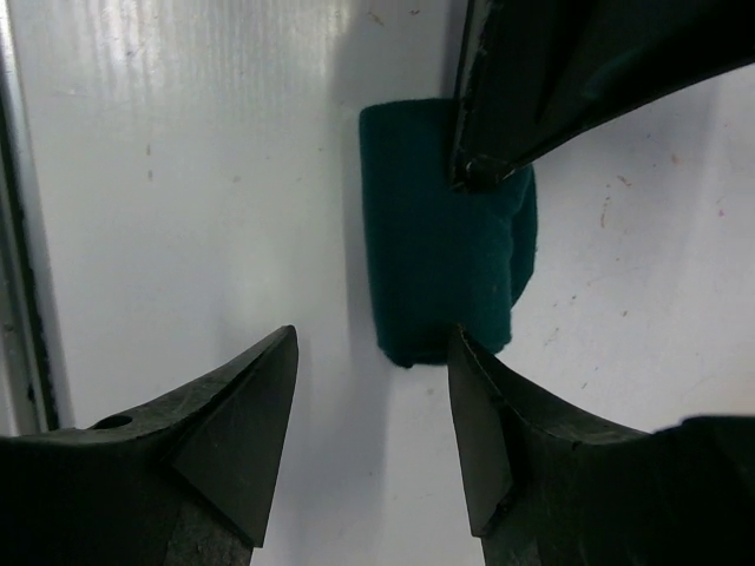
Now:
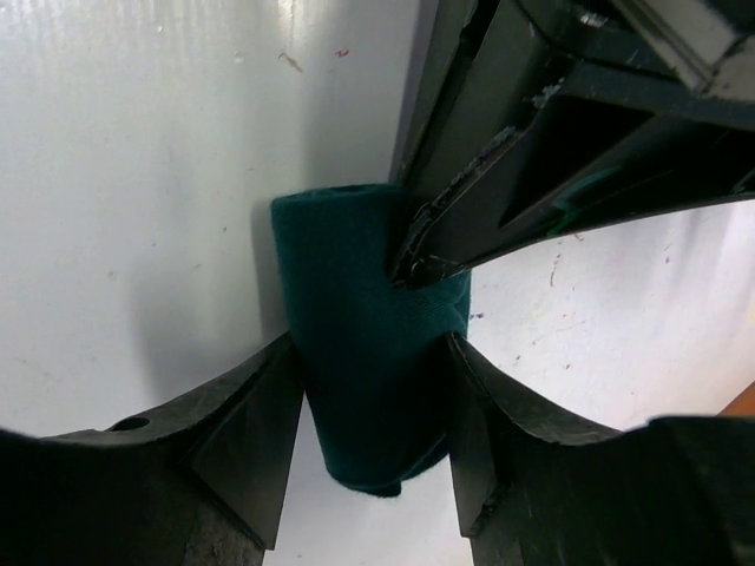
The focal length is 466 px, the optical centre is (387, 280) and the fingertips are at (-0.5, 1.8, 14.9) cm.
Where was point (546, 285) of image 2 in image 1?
[598, 226]
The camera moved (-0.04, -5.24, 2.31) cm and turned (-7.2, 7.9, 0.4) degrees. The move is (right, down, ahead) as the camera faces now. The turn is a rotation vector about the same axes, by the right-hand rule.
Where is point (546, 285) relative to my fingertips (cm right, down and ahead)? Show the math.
Match in image 1: (598, 226)
Lens distortion: small
With the camera's turn undone = (598, 226) rotated by (7.2, -7.9, -0.4) degrees = (528, 168)
Parallax in y = 168 - 285 = -117 px
Pixels from centre = 168 - 280 = -112 px
Depth = (focal length * move down - pixels from centre * move ahead) / parallax = (466 * (-5.24) - (-112) * 2.31) / (-117) = (-2441.84 - (-258.72)) / (-117) = -2183.12 / (-117) = 18.7 cm
Right of the camera = (x - centre x) * depth / focal length = (546 - 387) * 18.7 / 466 = 6.4 cm
Down from the camera = (y - centre y) * depth / focal length = (285 - 280) * 18.7 / 466 = 0.2 cm
From the fingertips = (right, down, depth) - fingertips = (6.4, 0.2, 18.7) - (-0.5, 1.8, 14.9) = (6.9, -1.6, 3.8) cm
Would closing now pinch that exact spot? no
